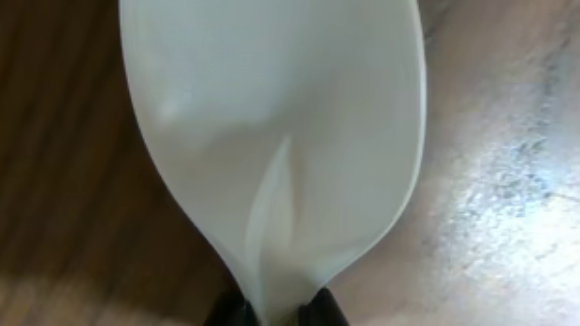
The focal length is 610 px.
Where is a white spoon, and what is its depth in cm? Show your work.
Position in the image: (273, 17)
Opposite edges: (145, 138), (423, 83)
Apparent size = √((423 - 145)² + (138 - 83)²) = 283 px
Physical size ≈ 3.8 cm
Distance from the camera = focal length · physical size / apparent size = 610 · 3.8 / 283 = 8.2 cm
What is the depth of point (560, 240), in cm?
8.8
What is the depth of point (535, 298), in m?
0.092
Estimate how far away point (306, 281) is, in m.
0.090
